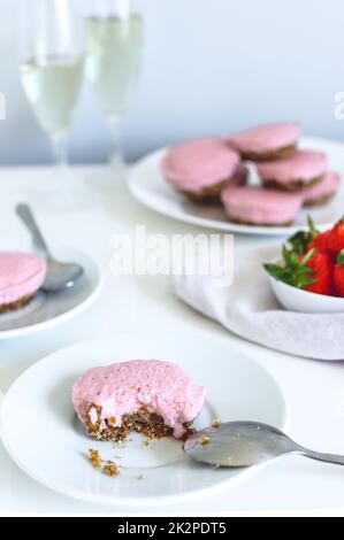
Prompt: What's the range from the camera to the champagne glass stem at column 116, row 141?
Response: 42.0 in.

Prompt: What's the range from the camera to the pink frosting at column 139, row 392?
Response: 25.9 in.

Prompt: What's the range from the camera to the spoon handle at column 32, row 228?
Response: 33.8 in.

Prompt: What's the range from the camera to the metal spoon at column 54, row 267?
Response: 32.0 in.

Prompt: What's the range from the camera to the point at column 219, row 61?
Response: 43.4 in.

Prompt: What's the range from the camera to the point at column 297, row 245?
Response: 30.7 in.

